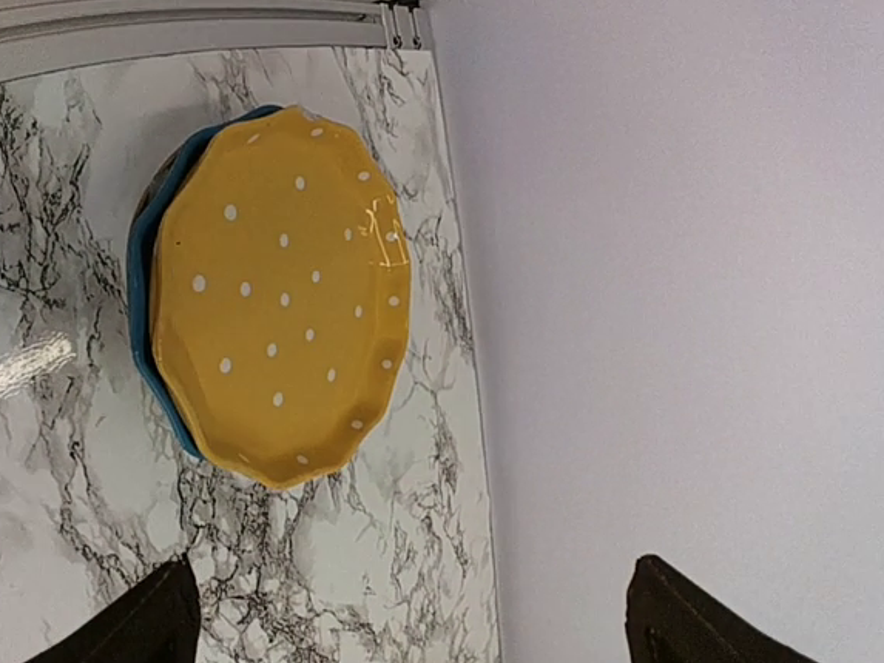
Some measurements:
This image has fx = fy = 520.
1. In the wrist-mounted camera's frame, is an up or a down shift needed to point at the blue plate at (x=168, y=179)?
Up.
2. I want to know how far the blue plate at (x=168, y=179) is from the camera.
200 mm.
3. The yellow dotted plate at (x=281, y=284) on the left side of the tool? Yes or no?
Yes.
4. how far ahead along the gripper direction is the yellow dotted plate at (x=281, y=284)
182 mm.
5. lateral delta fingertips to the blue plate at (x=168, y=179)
102 mm left.
